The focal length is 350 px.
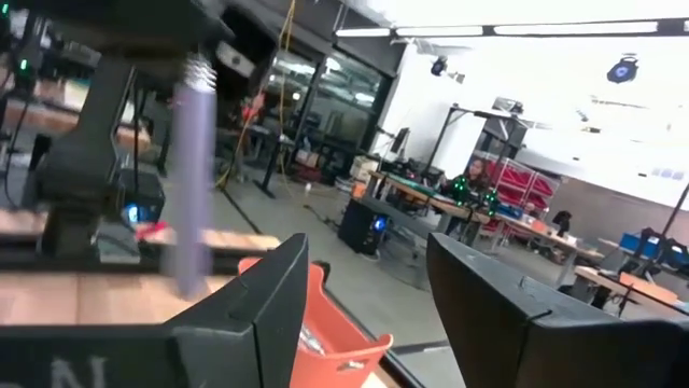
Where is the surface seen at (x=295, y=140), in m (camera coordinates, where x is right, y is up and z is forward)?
(-0.679, 0.736, 5.149)

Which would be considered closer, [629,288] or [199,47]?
[199,47]

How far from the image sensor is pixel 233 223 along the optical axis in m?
3.167

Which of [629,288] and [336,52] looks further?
[336,52]

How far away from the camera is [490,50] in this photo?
14.909 feet

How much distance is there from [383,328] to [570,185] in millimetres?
3539

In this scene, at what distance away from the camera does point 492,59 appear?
4.654 m

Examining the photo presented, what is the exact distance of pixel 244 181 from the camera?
4804 millimetres

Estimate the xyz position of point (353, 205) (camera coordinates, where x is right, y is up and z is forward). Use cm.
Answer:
(13.1, -15.9, 387.6)

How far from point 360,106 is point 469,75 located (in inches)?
62.99

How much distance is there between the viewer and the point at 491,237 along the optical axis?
18.076 feet

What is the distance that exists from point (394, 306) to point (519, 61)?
357.1cm

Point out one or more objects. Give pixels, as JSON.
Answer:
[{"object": "lavender handle", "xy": [194, 177]}]

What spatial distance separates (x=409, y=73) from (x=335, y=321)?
5.062 metres

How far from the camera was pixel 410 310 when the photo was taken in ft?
9.126

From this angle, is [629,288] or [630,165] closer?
[629,288]

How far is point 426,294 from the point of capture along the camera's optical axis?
323.0 cm

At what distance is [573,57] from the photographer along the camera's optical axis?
13.088 feet
